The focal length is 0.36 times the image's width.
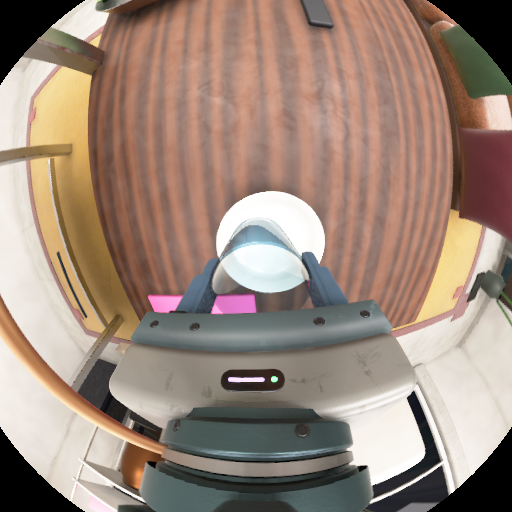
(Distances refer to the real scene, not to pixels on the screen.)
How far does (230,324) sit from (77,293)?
5.827ft

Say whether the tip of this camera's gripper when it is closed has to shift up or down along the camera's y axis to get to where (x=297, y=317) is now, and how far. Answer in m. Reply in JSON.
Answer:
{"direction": "down", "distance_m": 0.017}

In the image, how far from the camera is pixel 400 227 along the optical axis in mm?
328

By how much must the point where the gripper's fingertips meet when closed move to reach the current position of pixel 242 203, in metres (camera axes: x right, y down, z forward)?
(-0.026, -0.090, 0.117)

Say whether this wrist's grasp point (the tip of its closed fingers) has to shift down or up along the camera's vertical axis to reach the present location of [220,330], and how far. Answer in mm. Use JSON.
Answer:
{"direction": "down", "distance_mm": 21}

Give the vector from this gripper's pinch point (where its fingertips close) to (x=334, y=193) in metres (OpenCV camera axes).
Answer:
(0.141, -0.124, 0.147)

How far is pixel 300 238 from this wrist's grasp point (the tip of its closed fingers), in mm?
195

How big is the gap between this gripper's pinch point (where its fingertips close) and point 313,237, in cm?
18.7

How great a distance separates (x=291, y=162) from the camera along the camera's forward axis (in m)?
0.29

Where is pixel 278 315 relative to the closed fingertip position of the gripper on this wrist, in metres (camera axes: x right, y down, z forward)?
(0.005, 0.017, -0.091)

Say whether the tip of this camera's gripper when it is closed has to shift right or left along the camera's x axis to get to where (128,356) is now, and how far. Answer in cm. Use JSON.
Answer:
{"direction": "left", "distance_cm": 5.4}

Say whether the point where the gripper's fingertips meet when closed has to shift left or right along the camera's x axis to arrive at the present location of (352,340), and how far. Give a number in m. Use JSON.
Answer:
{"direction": "right", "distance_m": 0.031}

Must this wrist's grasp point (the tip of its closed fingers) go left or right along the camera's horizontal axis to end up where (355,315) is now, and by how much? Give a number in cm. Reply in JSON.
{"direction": "right", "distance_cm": 3.6}

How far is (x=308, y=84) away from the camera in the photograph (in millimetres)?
223

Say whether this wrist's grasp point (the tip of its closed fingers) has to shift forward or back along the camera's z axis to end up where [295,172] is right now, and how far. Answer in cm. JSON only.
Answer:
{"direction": "forward", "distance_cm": 13.5}

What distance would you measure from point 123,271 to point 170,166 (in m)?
0.30

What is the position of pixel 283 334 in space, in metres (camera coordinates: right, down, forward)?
(0.010, 0.029, 0.063)

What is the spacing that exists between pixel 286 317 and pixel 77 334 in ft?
8.90

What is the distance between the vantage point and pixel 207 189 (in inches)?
12.45

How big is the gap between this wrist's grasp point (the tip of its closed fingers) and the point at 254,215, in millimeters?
180
